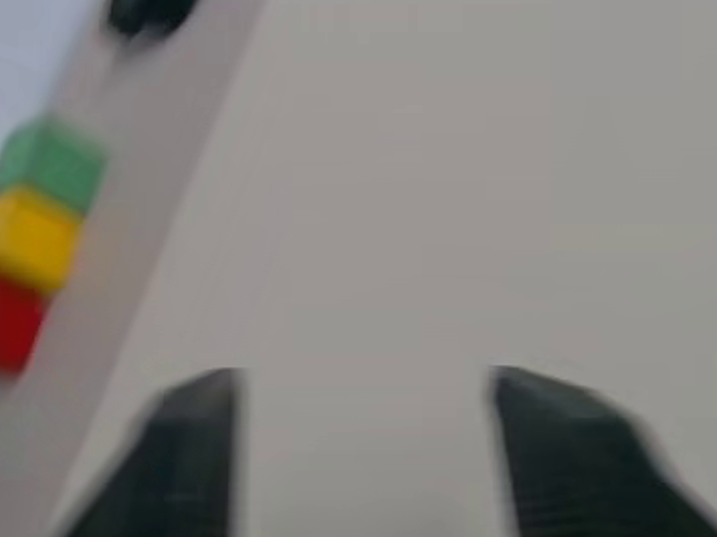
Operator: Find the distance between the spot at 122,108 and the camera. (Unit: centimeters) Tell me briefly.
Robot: About 41.9 cm.
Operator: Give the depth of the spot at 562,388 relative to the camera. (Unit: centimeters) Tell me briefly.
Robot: It's roughly 9.6 cm from the lens.
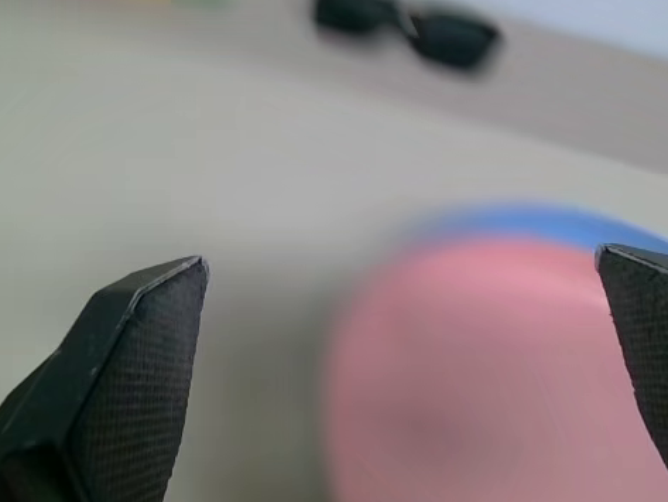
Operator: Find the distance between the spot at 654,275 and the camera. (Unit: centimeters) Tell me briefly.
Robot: About 8.3 cm.
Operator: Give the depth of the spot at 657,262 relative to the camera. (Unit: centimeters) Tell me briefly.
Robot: It's roughly 8.4 cm from the lens.
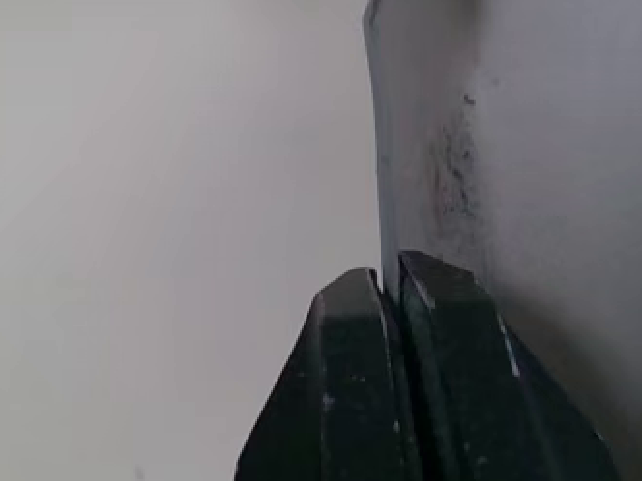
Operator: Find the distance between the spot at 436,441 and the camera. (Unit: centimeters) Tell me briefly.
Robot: About 6.6 cm.
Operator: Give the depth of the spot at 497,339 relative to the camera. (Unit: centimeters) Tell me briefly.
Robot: It's roughly 7.3 cm from the lens.
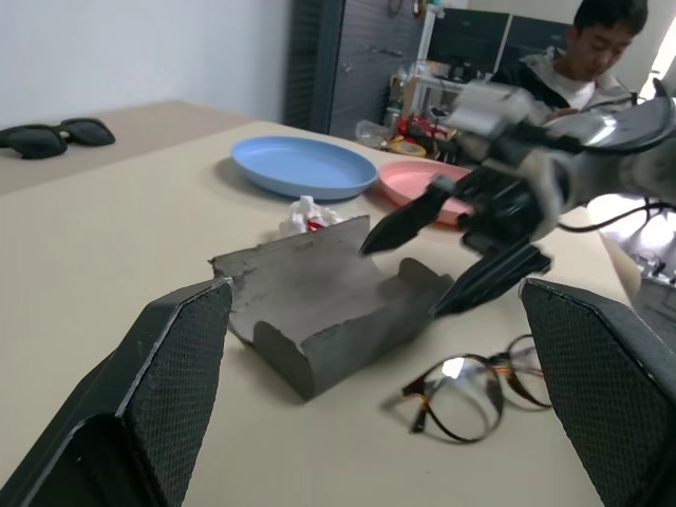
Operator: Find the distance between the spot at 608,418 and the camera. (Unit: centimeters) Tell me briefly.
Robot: About 6.9 cm.
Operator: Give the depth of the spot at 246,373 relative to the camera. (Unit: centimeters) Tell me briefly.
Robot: It's roughly 24.6 cm from the lens.
